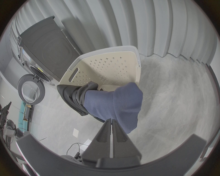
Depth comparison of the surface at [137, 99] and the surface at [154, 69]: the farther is the surface at [154, 69].
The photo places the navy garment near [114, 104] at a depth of 4.4 inches.
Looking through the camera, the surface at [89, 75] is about 18.2 inches away.
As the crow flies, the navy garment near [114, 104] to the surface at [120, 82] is 15.5 inches.
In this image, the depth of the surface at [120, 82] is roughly 19.3 inches.
